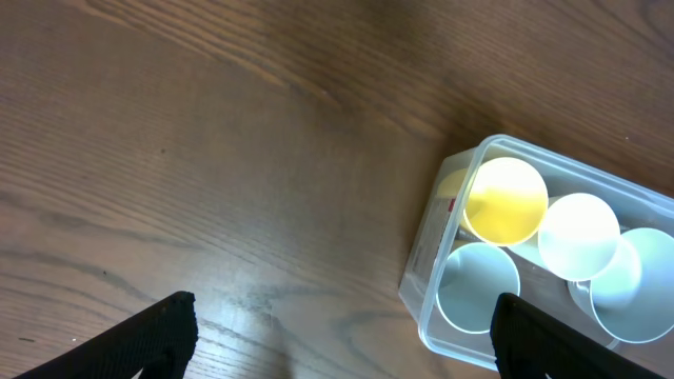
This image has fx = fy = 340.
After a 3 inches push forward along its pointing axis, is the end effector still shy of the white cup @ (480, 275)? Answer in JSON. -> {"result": true}
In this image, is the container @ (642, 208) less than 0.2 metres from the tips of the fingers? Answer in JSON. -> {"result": false}
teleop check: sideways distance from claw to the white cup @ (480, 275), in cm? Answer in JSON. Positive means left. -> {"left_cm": -13.0}
